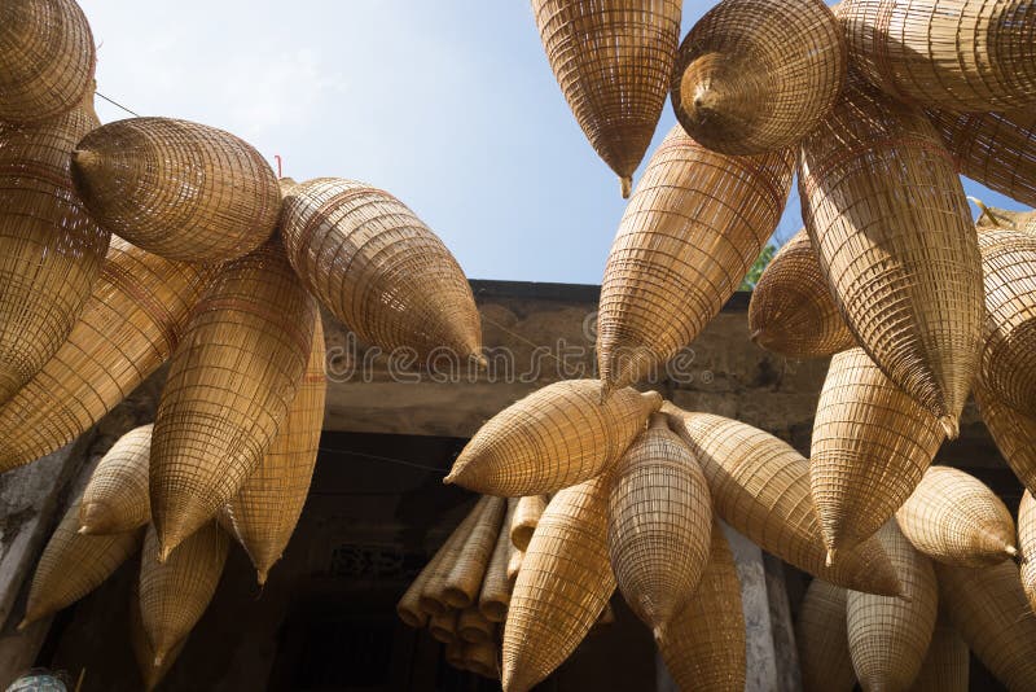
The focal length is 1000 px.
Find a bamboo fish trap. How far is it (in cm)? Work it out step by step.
Location: (898, 244)
Endpoints: (851, 75), (955, 436)
Apparent size = sqrt((955 - 851)^2 + (436 - 75)^2) = 376 px
Real size: about 50.0 cm
Distance from the camera = focal length * real size / apparent size = 1000 * 50.0 / 376 = 133.0 cm
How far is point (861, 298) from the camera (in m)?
1.332
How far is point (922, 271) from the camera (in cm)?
128.4
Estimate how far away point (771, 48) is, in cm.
133.2
